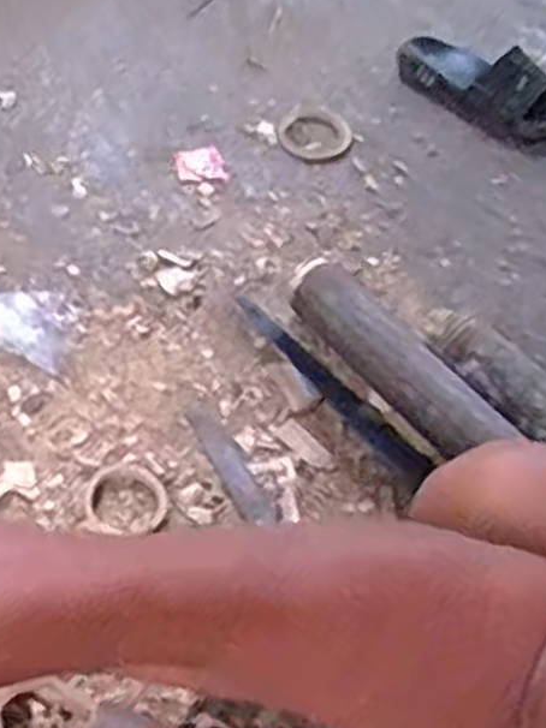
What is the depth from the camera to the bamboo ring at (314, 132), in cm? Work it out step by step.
Opposite edges: (276, 135), (353, 135)
Real size across the line of sight: about 10.0 cm
Size in pixels = 353 - 276 = 77 px
Focal length: about 960 px
Distance from the camera = focal length * real size / size in pixels = 960 * 10.0 / 77 = 124.7 cm
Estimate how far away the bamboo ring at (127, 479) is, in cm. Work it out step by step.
Opposite edges: (83, 499), (169, 499)
Real size across the line of sight: about 8.1 cm
Size in pixels = 169 - 83 = 86 px
Distance from the camera = focal length * real size / size in pixels = 960 * 8.1 / 86 = 90.4 cm
